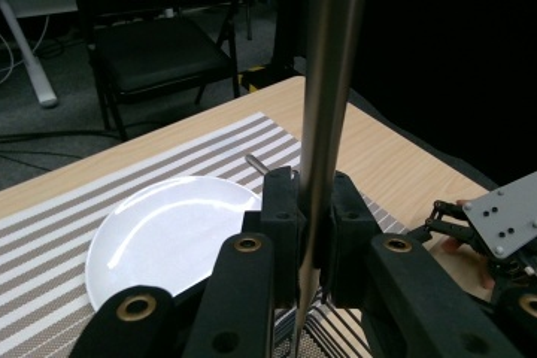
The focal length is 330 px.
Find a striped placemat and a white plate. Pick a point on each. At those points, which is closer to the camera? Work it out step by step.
Striped placemat: pixel (26, 306), depth ≈ 29.8 cm
White plate: pixel (161, 234), depth ≈ 35.7 cm
Comparison: 29.8 < 35.7
Closer to the camera: striped placemat
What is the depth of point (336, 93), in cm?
6.4
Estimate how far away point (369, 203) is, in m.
0.421
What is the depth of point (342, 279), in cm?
8.2
